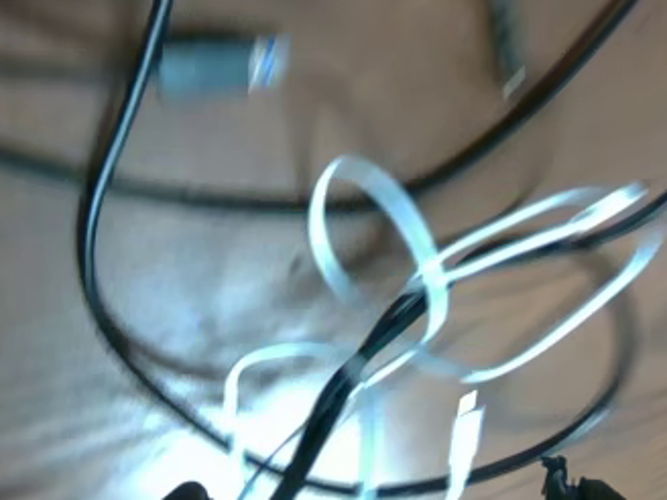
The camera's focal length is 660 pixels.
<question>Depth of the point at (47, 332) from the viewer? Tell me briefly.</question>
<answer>22 cm.</answer>
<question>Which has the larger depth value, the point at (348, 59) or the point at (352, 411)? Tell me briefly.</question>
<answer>The point at (352, 411) is the farther one.</answer>
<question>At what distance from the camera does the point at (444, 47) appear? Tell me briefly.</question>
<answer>The point at (444, 47) sits about 24 cm away.</answer>
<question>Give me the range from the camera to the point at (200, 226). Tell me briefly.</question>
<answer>Close to 22 cm.</answer>
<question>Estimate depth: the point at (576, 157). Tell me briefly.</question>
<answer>26 cm or so.</answer>
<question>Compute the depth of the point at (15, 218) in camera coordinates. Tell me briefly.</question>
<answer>Maybe 21 cm.</answer>
